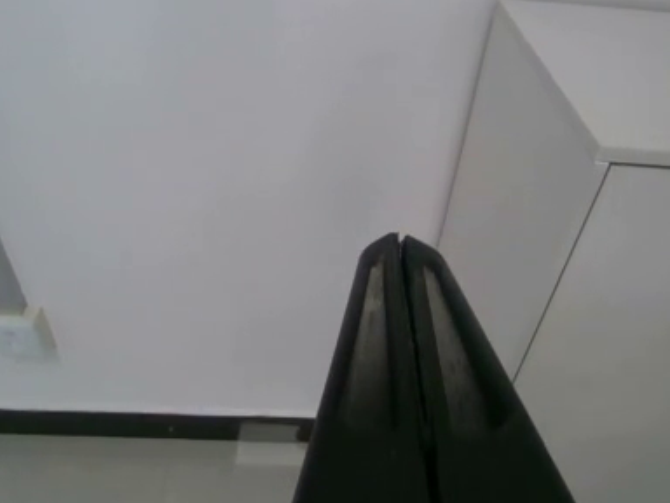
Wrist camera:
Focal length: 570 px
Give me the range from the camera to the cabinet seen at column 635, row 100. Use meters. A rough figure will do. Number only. 0.32
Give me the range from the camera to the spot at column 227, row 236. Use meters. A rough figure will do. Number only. 0.64
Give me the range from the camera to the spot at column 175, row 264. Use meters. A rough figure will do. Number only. 0.67
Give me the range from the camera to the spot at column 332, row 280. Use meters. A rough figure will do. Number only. 0.68
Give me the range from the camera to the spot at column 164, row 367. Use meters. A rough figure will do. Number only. 0.79
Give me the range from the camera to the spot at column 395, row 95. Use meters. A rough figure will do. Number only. 0.54
